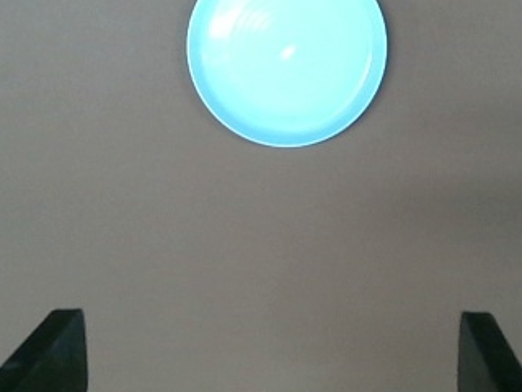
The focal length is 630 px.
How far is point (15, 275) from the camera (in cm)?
63.2
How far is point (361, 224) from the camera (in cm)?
61.4
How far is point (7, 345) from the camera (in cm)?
63.8
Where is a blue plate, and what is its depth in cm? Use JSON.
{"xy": [286, 35], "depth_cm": 59.9}
